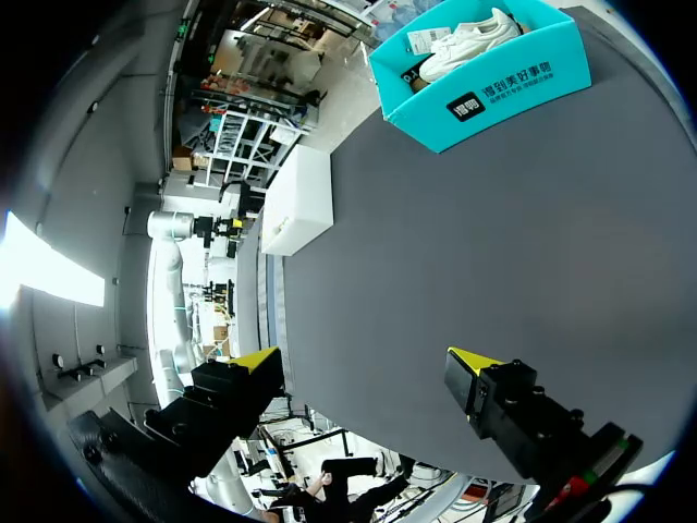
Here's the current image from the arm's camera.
1. Guess how far the surface at (279, 122) is from the lens.
275.0cm.
2. which one is more distant the surface at (502, 95) or the surface at (248, 198)
The surface at (248, 198).
3. Estimate the real-world distance between the surface at (248, 198) and the surface at (502, 95).
377.9cm.
4. What's the z-distance of the surface at (415, 447) from the camera?
40.9cm.
